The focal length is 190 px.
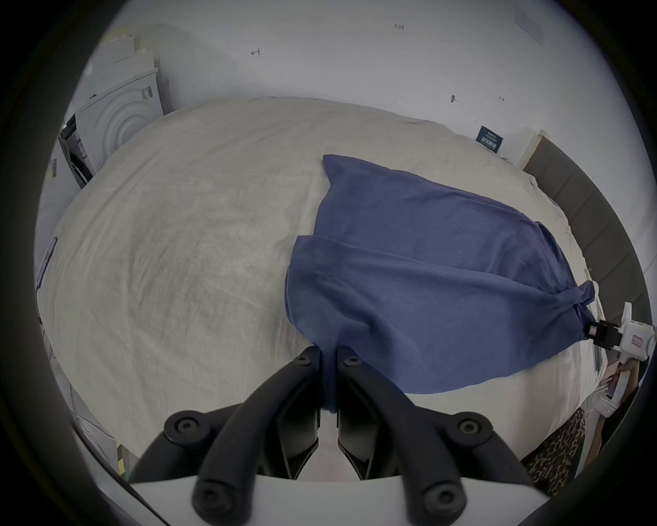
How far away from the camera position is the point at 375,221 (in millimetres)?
228

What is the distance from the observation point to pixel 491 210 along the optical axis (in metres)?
0.286

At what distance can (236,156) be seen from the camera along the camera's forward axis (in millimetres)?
296

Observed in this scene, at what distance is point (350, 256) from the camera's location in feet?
0.626

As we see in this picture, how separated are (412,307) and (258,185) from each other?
25.2cm

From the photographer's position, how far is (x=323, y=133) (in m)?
0.376

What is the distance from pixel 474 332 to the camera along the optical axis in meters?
0.165

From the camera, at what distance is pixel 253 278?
18.1cm

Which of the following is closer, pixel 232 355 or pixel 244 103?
pixel 232 355

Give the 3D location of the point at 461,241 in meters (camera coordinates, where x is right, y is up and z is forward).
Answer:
(0.186, 0.032, 0.231)

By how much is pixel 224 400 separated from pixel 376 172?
343 millimetres

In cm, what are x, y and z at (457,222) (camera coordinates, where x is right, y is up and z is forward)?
(19.6, 6.4, 25.0)

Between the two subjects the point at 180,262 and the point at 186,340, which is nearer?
the point at 186,340

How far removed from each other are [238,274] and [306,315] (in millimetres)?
83

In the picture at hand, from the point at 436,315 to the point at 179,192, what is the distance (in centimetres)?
39.2

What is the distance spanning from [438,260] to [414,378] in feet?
0.449

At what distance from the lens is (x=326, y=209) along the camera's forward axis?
23.0cm

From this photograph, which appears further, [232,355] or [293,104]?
[293,104]

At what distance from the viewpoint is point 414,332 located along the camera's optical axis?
0.164 m

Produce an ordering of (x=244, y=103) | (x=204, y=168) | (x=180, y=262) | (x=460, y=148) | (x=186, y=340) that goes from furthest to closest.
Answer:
1. (x=244, y=103)
2. (x=460, y=148)
3. (x=204, y=168)
4. (x=180, y=262)
5. (x=186, y=340)

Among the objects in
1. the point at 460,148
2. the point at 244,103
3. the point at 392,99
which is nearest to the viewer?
the point at 460,148

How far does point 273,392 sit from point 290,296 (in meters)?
0.106

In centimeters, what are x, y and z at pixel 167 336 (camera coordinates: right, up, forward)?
(-15.7, -7.0, 13.7)
